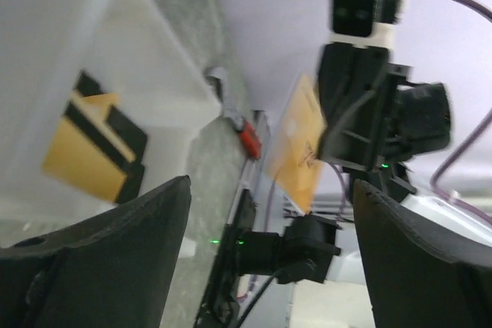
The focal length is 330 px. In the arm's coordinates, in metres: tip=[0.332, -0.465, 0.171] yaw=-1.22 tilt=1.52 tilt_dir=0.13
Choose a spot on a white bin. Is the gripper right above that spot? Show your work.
White bin: at (53, 31)
Where the gripper would land: (9, 201)
Error right in the picture ~ -0.058 m, ignoring height (the point only appears right of the landing spot because of the viewpoint)
Error up in the picture ~ 0.055 m
Picture right, in the arm's axes = (cos(yaw), sin(yaw)) = (cos(-1.22), sin(-1.22)) = (0.344, -0.939)
Picture up, in the arm's axes = (-sin(yaw), cos(yaw)) = (0.939, 0.344)
Move = error right * picture right + error up * picture up = -0.058 * (0.344, -0.939) + 0.055 * (0.939, 0.344) = (0.032, 0.073) m
Target = tip + move = (0.332, -0.465) + (0.032, 0.073) = (0.364, -0.392) m
Length of the move = sqrt(0.032**2 + 0.073**2) = 0.080 m
Lined up (within 0.02 m)? 0.080 >= 0.02, so no
